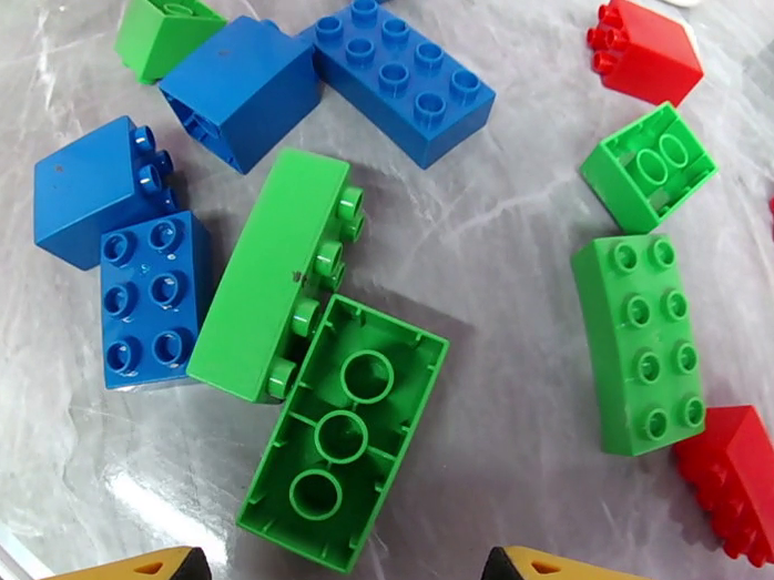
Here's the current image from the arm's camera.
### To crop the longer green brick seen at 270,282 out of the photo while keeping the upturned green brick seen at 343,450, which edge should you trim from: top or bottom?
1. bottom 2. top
2. top

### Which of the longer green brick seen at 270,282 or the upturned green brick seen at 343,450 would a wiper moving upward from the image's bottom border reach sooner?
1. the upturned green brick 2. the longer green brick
1. the upturned green brick

